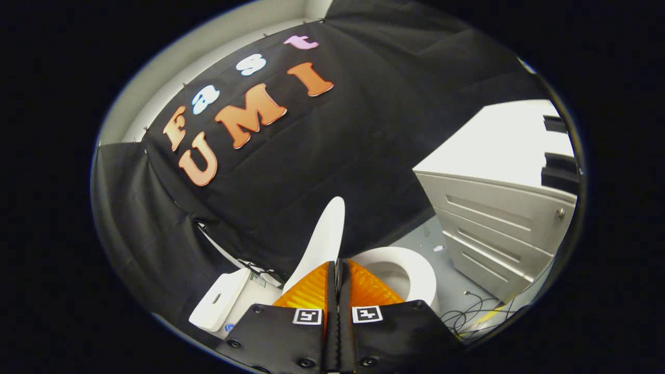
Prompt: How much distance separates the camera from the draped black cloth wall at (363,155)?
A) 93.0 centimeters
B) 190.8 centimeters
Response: A

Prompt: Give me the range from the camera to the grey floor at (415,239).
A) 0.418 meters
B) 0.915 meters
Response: B

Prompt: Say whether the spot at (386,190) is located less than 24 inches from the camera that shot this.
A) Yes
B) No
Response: B

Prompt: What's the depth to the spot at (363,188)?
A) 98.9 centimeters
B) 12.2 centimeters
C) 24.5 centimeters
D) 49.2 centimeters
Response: A

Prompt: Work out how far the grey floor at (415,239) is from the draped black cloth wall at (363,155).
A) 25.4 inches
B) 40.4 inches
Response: A

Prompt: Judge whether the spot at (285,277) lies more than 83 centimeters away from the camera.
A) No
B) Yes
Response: B

